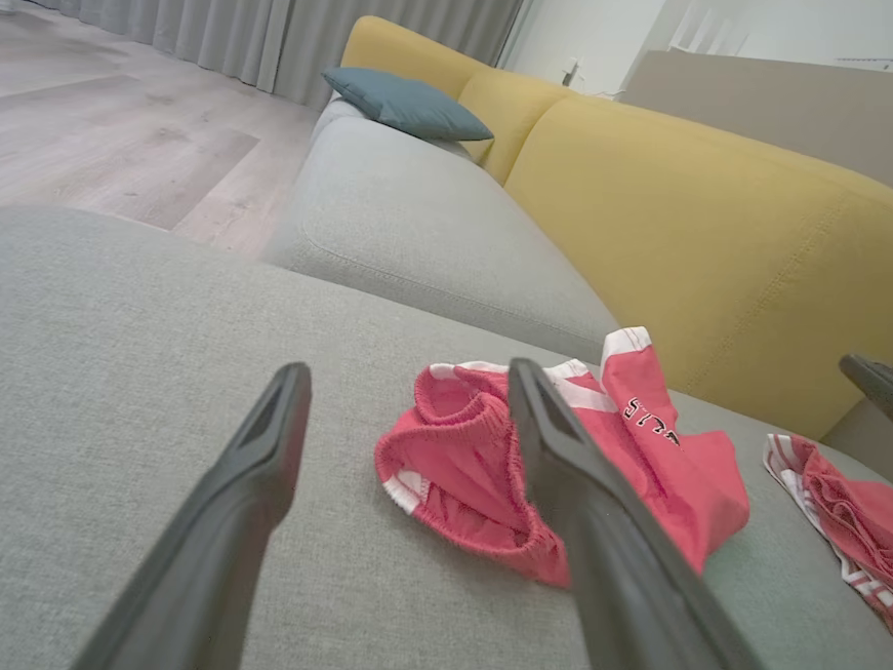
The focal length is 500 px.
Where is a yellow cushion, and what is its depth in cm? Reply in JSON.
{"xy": [749, 250], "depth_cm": 67.1}
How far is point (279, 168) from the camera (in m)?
1.996
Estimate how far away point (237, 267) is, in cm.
43.5
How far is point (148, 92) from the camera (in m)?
2.241
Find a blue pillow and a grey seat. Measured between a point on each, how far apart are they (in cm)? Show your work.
Blue pillow: at (399, 102), depth ≈ 161.0 cm
Grey seat: at (11, 376), depth ≈ 24.1 cm
Difference across the image ≈ 78.6 cm
Depth difference = 161.0 - 24.1 = 136.9 cm
Total distance = √(difference across the image² + depth difference²) = √(78.6² + 136.9²) = 157.9 cm
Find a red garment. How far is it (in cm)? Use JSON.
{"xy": [449, 466], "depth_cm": 25.3}
